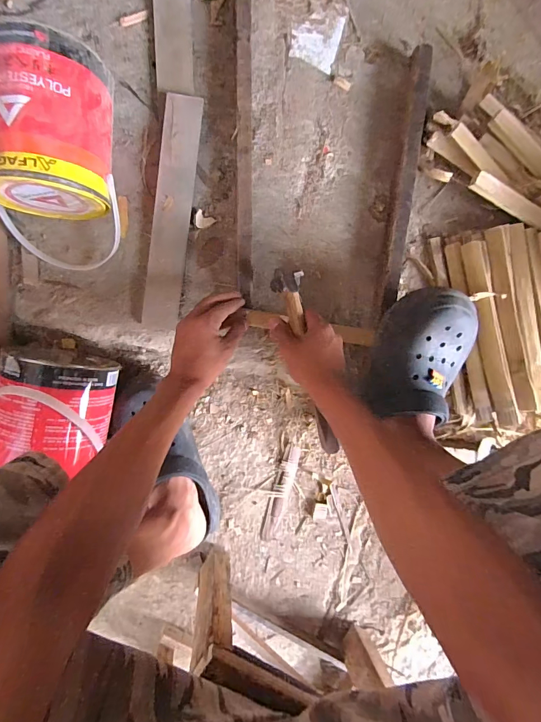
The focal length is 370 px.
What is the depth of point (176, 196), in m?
0.529
